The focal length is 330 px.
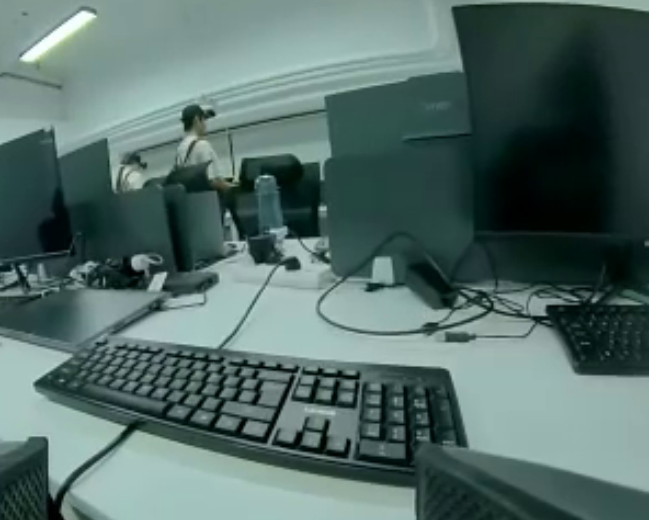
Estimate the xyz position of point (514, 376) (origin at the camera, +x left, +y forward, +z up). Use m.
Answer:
(-0.215, 0.355, -0.122)

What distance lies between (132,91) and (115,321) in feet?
13.874

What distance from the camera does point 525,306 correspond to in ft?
1.783

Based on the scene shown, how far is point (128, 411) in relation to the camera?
0.250 metres

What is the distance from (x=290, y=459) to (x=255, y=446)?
29 mm

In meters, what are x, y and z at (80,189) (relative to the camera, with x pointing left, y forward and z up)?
(0.849, 0.952, 0.272)

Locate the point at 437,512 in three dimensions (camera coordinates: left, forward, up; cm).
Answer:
(-3.3, 7.4, -6.3)

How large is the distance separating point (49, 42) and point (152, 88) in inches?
51.74

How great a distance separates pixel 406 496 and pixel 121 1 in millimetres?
4606

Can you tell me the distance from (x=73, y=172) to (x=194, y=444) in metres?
1.171

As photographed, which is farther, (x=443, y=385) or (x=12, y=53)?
(x=12, y=53)

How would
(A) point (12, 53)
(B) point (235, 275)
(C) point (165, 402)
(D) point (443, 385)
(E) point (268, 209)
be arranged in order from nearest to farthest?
(C) point (165, 402), (D) point (443, 385), (B) point (235, 275), (E) point (268, 209), (A) point (12, 53)

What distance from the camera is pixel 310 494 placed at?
0.207m

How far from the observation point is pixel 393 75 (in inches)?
121.23

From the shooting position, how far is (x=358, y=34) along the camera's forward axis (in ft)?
9.670

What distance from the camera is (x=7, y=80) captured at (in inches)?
112.75

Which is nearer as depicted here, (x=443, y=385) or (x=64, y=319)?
(x=443, y=385)

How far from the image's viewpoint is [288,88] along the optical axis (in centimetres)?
323.4

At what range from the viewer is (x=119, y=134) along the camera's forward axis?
3581 mm

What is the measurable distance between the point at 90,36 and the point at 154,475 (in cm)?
503.8

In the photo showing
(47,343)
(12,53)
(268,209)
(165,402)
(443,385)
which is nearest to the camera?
(165,402)

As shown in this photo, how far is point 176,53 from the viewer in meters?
3.220
